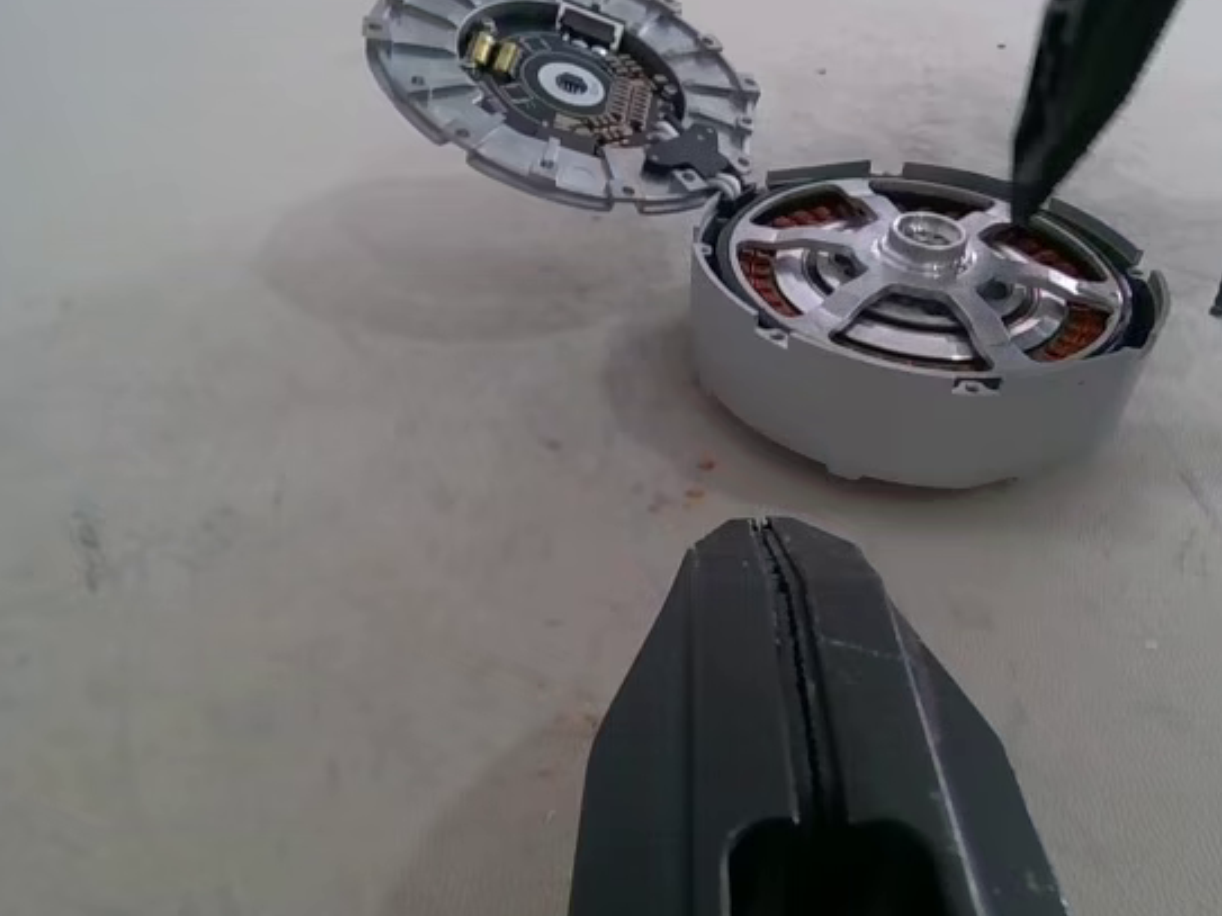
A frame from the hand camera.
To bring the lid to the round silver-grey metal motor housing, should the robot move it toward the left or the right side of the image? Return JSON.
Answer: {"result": "right"}
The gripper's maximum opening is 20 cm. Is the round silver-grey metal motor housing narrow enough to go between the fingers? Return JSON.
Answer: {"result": true}
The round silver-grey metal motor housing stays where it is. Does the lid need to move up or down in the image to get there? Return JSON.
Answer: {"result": "down"}
